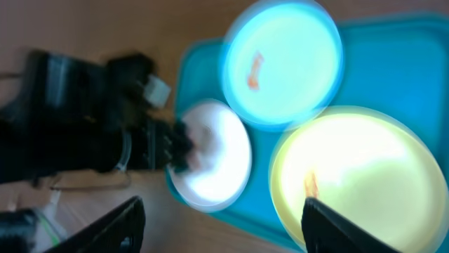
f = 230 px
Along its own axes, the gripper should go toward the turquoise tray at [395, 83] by 20 centimeters to the right and 0 centimeters up.
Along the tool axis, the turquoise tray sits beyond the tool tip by 19 centimeters.
